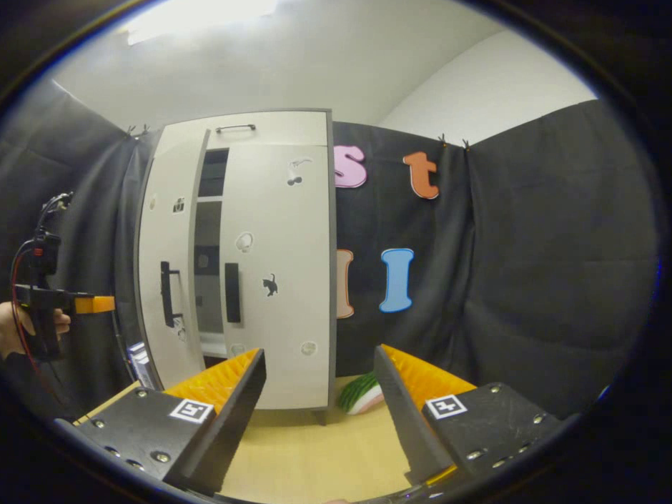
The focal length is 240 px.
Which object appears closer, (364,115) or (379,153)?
(379,153)

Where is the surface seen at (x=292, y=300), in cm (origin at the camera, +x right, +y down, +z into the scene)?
(-10.1, 12.8, 51.0)

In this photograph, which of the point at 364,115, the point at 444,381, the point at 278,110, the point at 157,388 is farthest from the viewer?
the point at 364,115

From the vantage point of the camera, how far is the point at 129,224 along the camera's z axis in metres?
0.673

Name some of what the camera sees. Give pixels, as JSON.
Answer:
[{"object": "wooden table", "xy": [302, 450]}]

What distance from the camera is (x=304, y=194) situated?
535 millimetres

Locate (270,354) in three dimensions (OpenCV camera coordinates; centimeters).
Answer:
(-15.5, 28.5, 48.7)

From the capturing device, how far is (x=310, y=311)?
0.518m

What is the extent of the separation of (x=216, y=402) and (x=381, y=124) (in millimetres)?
3206

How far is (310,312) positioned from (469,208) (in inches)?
40.93

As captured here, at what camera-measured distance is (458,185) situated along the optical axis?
107.6 cm

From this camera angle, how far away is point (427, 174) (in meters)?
1.053

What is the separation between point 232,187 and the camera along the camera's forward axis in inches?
19.88

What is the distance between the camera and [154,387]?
1.259 ft

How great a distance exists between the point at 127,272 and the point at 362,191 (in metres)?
1.071

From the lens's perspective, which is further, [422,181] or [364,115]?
[364,115]

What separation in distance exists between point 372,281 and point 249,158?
725 millimetres

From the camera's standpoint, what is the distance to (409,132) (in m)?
1.905
